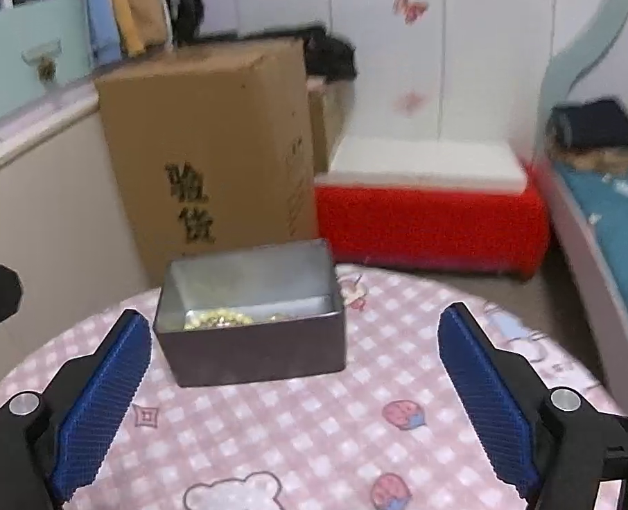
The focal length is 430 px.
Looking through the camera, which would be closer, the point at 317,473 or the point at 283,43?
the point at 317,473

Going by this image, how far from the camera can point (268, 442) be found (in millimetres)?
294

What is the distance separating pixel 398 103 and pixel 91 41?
1061 mm

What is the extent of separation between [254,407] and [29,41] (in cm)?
97.1

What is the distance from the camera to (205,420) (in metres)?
0.311

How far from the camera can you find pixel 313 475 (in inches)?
10.65

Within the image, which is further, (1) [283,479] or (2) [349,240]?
(2) [349,240]

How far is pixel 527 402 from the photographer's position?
3.14 inches

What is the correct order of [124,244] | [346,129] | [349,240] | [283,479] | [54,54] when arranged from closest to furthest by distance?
[283,479]
[54,54]
[124,244]
[349,240]
[346,129]

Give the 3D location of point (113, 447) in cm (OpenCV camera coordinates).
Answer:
(-15.2, 15.5, 28.4)

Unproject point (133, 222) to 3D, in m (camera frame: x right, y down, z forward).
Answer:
(-0.498, -0.084, 1.110)

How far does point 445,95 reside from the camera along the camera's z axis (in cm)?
142.1

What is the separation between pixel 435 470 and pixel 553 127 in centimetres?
133.3

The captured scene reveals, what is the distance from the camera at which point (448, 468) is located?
0.865 ft

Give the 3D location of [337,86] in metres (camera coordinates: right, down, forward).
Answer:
(0.084, -0.571, 1.381)

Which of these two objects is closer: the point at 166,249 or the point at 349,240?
the point at 166,249

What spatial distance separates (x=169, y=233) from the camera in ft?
3.606

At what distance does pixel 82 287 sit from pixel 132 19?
71.8 centimetres

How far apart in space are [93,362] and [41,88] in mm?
1047

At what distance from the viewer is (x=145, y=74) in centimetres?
84.1

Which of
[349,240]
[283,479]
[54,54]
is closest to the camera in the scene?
[283,479]

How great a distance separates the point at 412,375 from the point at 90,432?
0.292m

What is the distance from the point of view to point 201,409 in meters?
0.319
